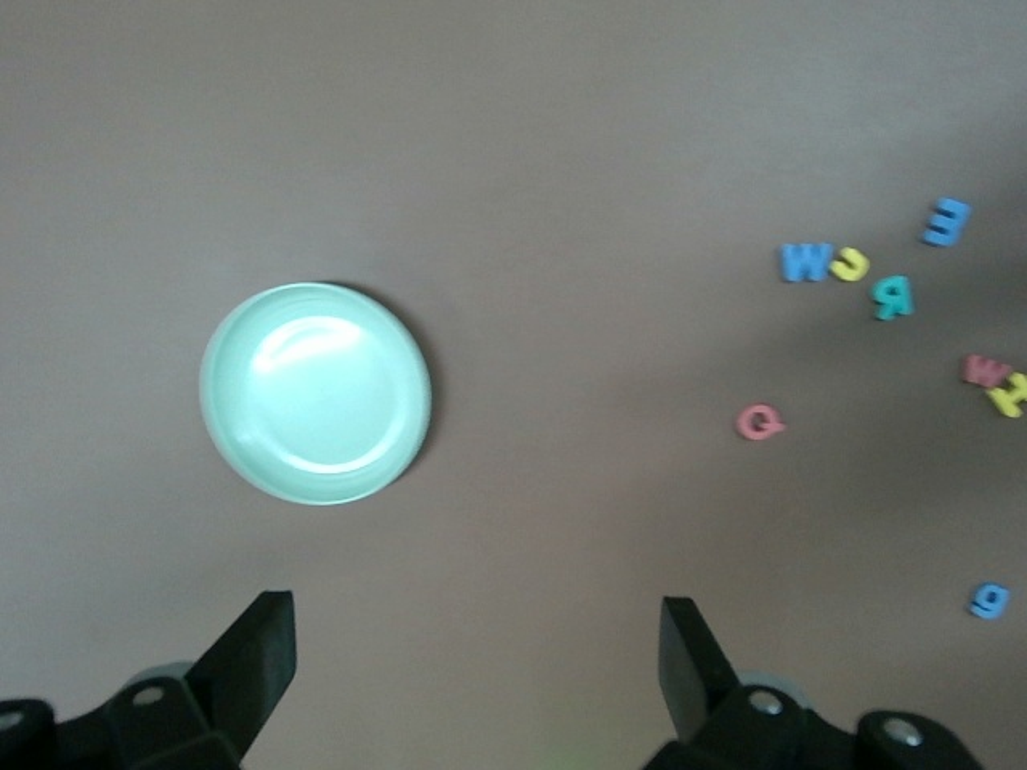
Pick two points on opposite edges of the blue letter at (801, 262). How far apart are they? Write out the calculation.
True size ≈ 4.0 cm
Opposite edges: (782, 263), (829, 261)
Size in pixels = √((829 - 782)² + (263 - 261)²) = 47 px
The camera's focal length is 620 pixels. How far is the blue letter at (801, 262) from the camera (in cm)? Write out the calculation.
Depth = focal length · true size / size in pixels = 620 · 4.0 / 47 = 52.8 cm
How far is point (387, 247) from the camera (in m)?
0.543
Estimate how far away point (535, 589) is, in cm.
60.0
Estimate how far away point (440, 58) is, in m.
0.514
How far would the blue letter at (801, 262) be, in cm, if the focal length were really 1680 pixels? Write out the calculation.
Depth = focal length · true size / size in pixels = 1680 · 4.0 / 47 = 143.0 cm
